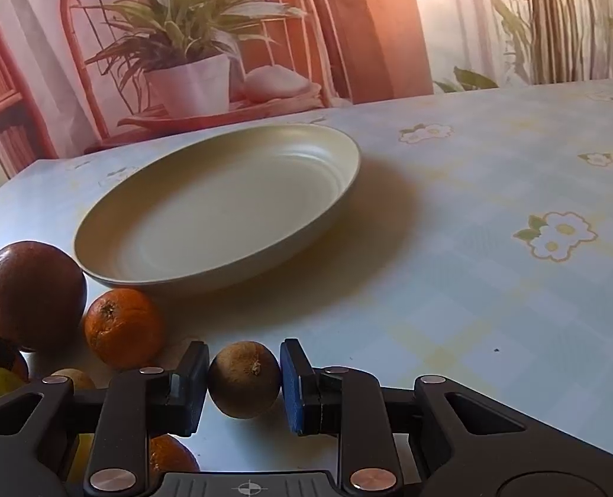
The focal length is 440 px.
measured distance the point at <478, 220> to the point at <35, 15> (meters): 0.708
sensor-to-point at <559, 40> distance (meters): 0.443
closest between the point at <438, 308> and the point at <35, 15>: point at <438, 308>
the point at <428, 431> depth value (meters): 0.080
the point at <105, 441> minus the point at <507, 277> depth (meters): -0.124
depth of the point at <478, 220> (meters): 0.227
